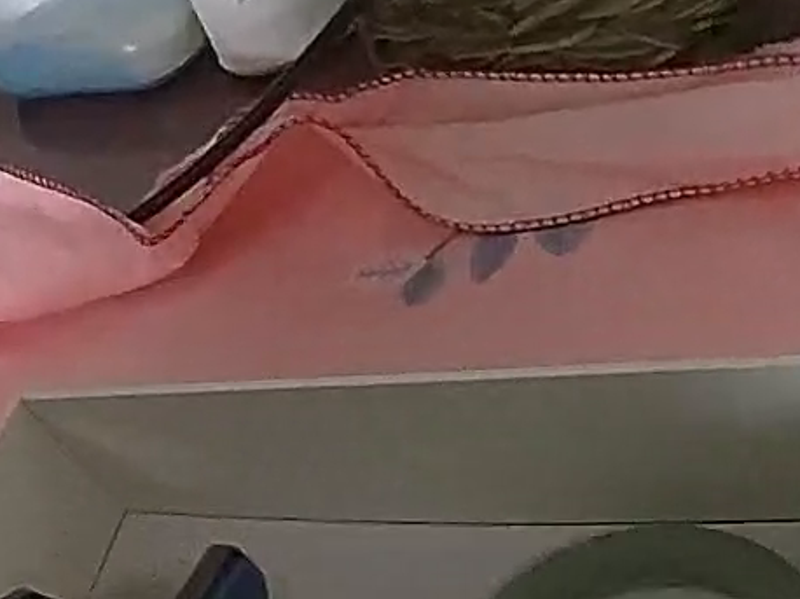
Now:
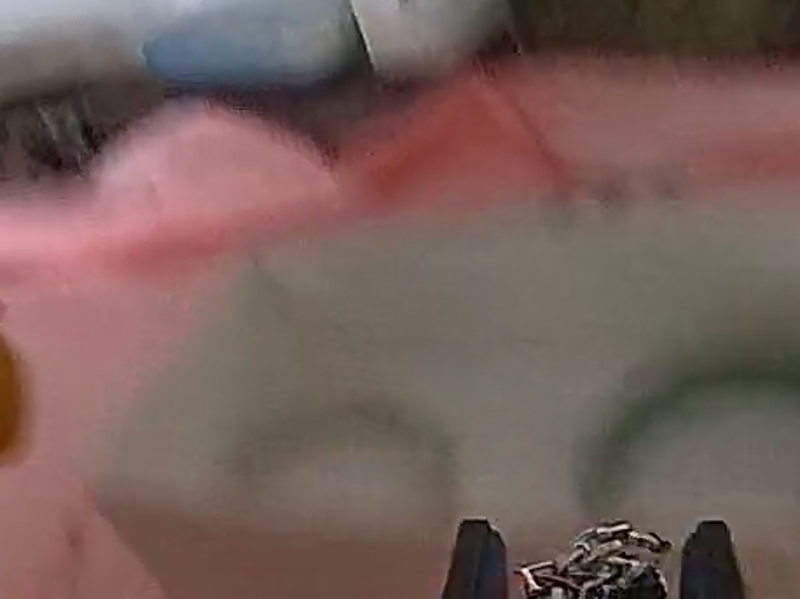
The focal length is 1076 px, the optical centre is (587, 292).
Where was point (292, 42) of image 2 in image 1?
[130, 39]
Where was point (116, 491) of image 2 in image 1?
out of view
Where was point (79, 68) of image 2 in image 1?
out of view
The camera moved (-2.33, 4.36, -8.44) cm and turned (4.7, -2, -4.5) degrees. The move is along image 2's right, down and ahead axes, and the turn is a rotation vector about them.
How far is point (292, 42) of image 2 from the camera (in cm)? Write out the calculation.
Same point in image 1: (130, 39)
Lens distortion: too large to triangulate
Depth by eye ≈ 52.9 cm
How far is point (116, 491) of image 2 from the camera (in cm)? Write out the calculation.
Same point in image 1: out of view, so can't triangulate
Depth by eye ≈ 23.5 cm
